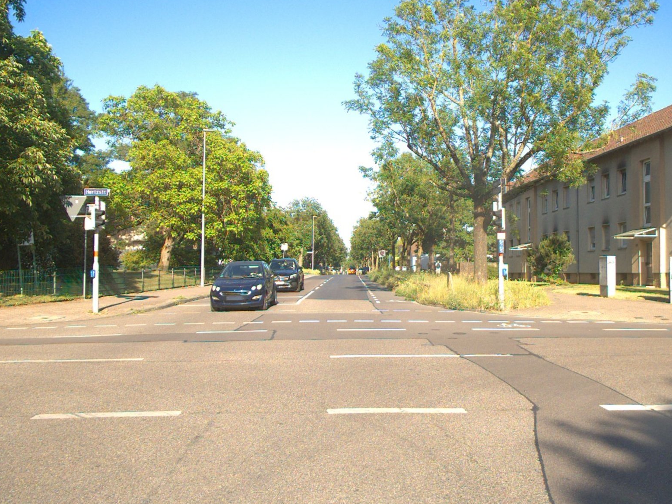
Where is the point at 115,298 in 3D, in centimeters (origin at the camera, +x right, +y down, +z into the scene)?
(-773, 157, 2492)

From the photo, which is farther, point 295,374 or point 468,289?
point 468,289

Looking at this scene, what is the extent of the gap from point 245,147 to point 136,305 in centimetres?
2851

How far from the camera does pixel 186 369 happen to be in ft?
32.0

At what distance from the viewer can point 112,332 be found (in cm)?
1552

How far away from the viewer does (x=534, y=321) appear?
56.4 feet

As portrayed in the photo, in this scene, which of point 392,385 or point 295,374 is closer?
point 392,385

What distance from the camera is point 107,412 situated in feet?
23.7

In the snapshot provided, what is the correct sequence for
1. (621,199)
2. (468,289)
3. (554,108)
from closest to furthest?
(468,289)
(554,108)
(621,199)

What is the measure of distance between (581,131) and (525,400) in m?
21.0

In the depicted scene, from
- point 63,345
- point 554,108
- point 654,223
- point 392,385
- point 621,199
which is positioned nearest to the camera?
point 392,385

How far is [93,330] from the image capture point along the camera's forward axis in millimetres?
16255

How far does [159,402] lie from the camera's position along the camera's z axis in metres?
7.65

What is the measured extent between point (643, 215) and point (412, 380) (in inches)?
1166

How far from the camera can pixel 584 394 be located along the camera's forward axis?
7.76 metres

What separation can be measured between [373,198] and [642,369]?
53.4 m

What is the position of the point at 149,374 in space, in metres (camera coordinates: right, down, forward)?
(-2.48, 1.56, 9.43)

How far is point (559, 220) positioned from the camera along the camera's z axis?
45986mm

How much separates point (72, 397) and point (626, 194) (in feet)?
112

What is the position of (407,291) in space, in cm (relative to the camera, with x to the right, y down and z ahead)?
(282, 148, 2727)

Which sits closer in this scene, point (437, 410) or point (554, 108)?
point (437, 410)

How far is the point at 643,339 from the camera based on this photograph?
1283cm

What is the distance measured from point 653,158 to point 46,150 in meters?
26.8
